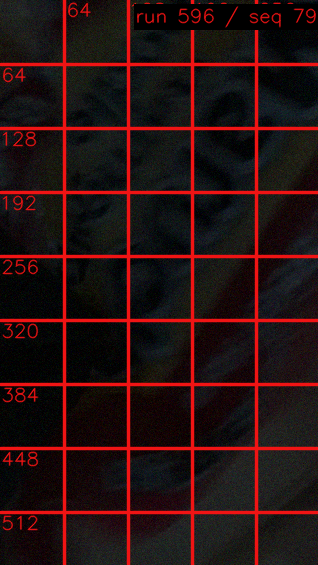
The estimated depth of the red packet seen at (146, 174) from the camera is 10.9 centimeters.
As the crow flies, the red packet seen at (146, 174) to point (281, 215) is 2.9 centimeters.
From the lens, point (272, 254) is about 10.0 centimeters away.
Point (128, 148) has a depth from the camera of 11.1 centimeters.
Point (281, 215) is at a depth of 9.9 centimeters.
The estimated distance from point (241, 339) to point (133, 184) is 3.8 centimeters.
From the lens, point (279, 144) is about 9.9 centimeters away.
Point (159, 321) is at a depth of 10.5 centimeters.
